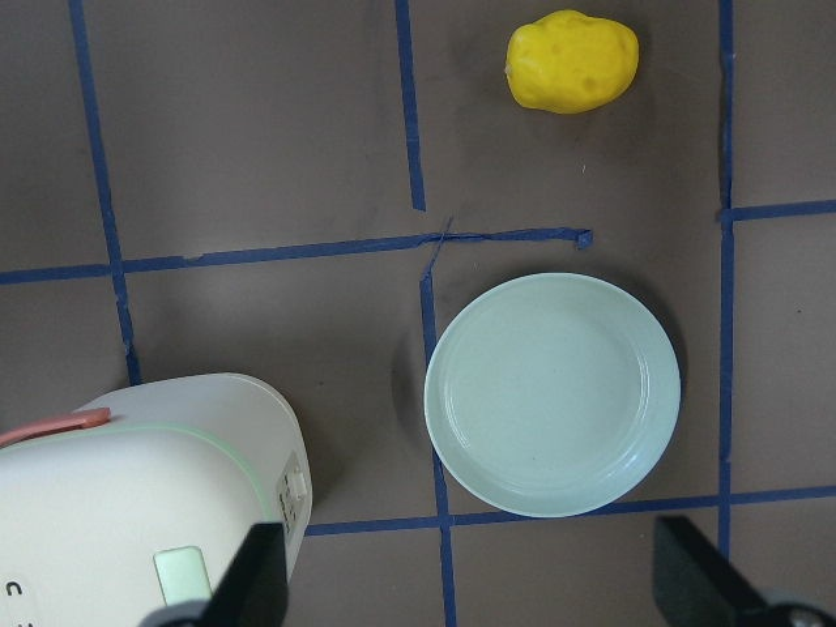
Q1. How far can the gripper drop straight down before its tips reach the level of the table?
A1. 330 mm

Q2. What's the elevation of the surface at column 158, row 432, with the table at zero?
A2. 159 mm

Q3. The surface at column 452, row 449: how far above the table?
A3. 18 mm

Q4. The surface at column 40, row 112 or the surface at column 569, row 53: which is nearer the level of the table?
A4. The surface at column 40, row 112

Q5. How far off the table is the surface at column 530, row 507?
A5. 21 mm

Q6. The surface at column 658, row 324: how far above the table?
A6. 19 mm

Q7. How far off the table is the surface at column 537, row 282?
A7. 17 mm

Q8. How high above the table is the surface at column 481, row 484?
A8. 20 mm

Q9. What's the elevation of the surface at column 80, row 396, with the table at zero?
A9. 0 mm

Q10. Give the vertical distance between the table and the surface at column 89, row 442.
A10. 165 mm

